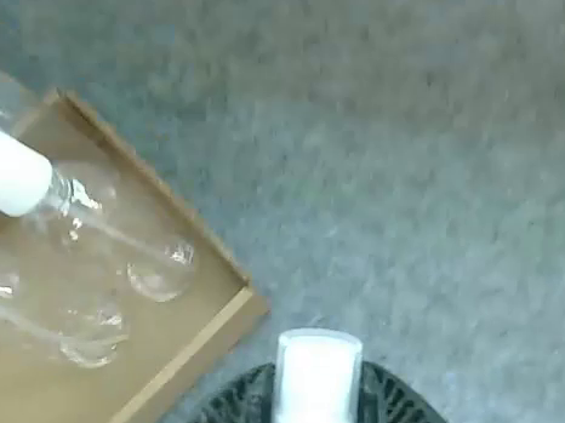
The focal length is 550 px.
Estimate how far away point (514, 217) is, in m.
0.274
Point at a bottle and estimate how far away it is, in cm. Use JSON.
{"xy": [109, 233], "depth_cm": 29.6}
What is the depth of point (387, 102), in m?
0.295
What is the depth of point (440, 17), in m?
0.300
